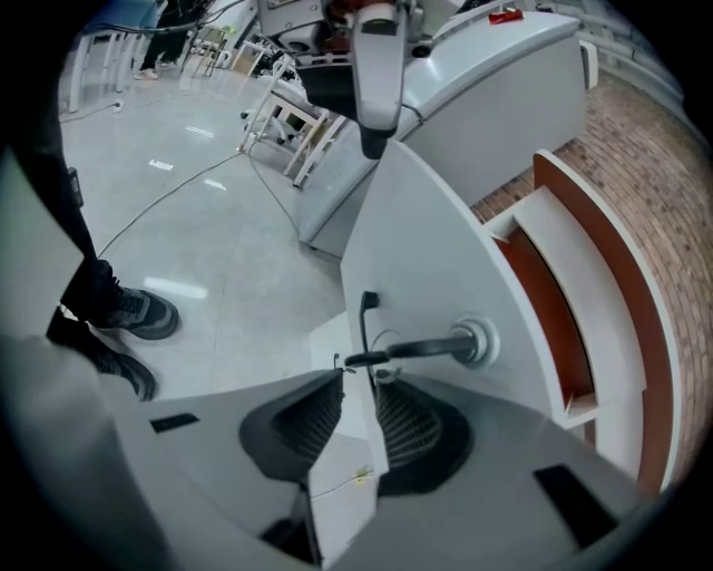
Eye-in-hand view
Input: The spot at (x=472, y=193) vs the spot at (x=233, y=303), which is nearer the lens?
Output: the spot at (x=233, y=303)
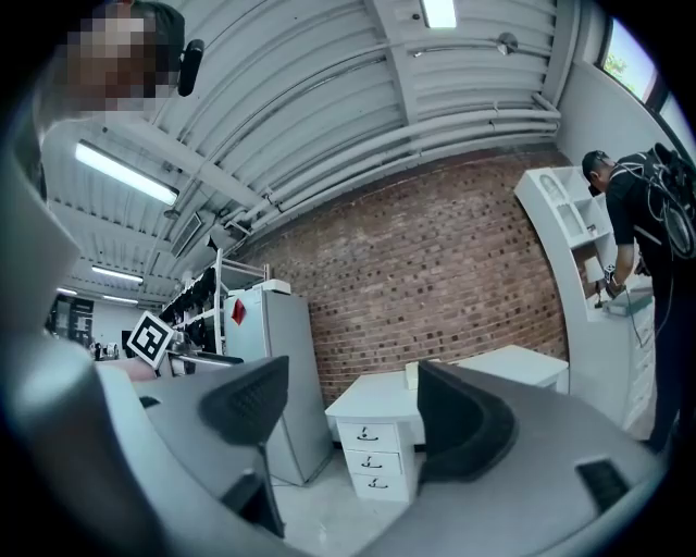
Input: The spot at (x=308, y=252) vs the spot at (x=380, y=301), which is nearer the lens?
Output: the spot at (x=380, y=301)
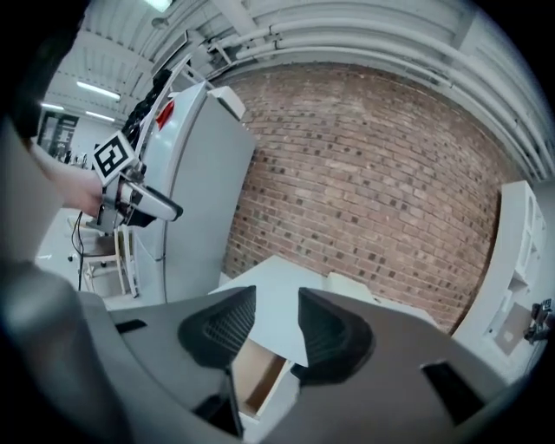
Input: The spot at (x=350, y=292) vs the spot at (x=301, y=207), which is nearer the lens?
Output: the spot at (x=350, y=292)
